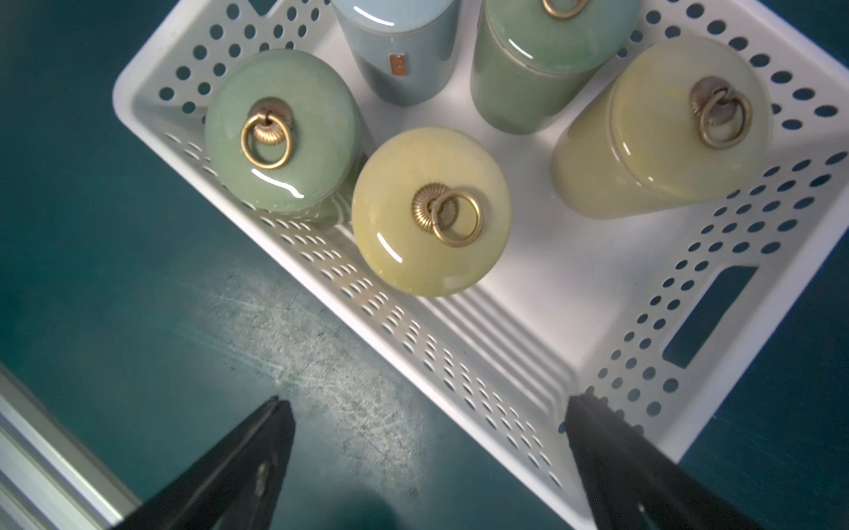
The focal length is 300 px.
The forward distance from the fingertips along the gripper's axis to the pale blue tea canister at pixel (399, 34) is thirteen centimetres.
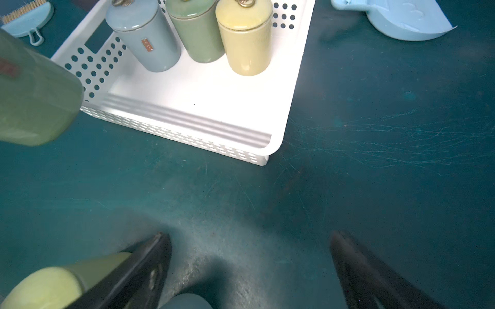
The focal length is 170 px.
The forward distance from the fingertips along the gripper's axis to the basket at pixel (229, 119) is twenty-one centimetres.
